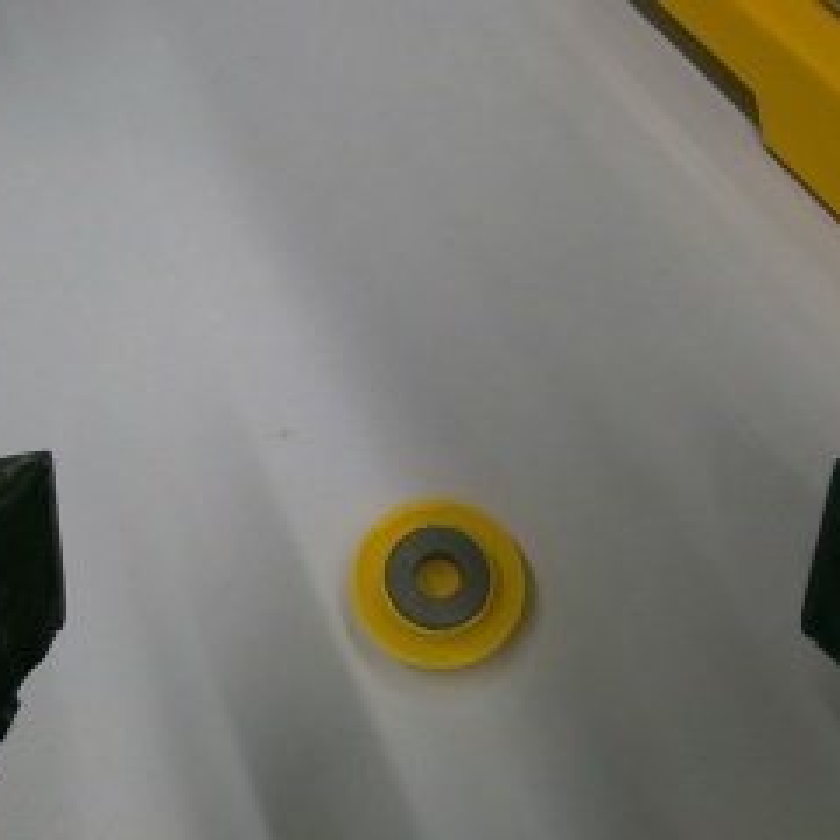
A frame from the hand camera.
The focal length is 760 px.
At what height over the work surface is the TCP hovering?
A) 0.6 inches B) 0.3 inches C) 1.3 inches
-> C
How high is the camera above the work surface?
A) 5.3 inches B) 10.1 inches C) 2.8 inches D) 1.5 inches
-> A
